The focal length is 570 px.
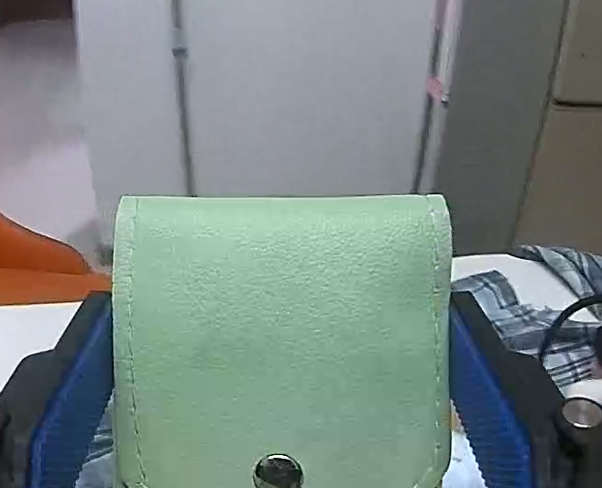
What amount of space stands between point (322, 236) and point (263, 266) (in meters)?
0.013

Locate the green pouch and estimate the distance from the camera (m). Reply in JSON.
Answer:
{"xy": [277, 406], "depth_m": 0.106}

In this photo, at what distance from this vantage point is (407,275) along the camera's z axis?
11.0 centimetres

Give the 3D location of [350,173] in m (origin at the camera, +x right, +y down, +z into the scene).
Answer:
(0.138, -0.194, 1.553)

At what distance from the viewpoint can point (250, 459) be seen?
0.105m

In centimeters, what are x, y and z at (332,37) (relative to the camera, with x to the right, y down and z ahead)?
(7.9, -50.1, 131.1)

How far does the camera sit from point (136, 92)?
4.300 feet

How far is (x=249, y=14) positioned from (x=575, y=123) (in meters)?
0.774

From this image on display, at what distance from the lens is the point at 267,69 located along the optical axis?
52.38 inches

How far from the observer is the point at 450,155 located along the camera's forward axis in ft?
4.838

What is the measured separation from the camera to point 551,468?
0.072m

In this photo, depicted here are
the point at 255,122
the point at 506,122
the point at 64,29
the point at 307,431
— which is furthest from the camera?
the point at 64,29

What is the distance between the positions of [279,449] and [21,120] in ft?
8.751

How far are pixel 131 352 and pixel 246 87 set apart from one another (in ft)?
4.309

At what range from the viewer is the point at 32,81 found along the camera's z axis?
270.9 centimetres

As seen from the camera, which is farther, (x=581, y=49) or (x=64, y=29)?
(x=64, y=29)

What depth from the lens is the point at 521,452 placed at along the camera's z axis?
76mm

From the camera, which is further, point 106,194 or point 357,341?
point 106,194
